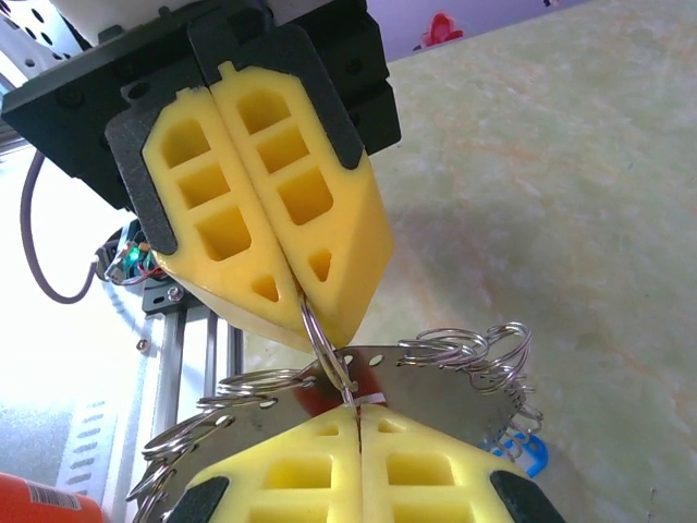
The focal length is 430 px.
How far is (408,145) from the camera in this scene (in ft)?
1.485

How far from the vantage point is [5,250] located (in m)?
0.489

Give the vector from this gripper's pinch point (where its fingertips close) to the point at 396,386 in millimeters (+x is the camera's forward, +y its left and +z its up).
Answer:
(35, -12, -1)

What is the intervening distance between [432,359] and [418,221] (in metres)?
0.260

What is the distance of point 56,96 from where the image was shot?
106 mm

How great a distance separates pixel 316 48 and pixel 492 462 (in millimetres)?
120

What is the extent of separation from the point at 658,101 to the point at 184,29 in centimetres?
47.1

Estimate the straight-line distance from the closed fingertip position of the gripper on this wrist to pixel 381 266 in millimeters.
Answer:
38

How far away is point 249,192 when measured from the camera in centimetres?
9.1

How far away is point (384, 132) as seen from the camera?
0.510 ft

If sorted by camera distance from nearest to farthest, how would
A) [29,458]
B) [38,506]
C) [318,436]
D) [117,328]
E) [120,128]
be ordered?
[318,436] < [120,128] < [38,506] < [29,458] < [117,328]

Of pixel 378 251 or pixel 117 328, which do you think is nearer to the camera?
pixel 378 251

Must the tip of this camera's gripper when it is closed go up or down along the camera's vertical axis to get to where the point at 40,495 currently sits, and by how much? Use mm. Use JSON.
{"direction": "down", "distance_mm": 93}

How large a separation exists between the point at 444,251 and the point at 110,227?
1.231ft

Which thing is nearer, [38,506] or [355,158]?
[355,158]

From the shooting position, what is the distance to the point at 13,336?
404 millimetres

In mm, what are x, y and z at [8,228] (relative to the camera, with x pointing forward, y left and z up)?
(517, 423, 42)

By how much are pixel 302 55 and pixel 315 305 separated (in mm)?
58

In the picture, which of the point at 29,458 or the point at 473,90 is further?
the point at 473,90

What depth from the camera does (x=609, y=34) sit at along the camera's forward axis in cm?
50.3

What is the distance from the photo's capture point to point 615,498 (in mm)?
226

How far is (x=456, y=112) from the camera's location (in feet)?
1.545

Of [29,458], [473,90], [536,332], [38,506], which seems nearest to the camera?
[38,506]

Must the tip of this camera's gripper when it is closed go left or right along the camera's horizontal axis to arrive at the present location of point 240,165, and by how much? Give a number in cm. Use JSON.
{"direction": "left", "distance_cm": 2.6}

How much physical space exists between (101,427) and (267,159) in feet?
1.047

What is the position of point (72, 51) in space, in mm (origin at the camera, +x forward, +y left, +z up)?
(197, 131, 99)

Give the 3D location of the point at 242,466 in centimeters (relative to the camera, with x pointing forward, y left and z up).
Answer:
(6.7, 1.7, -3.3)
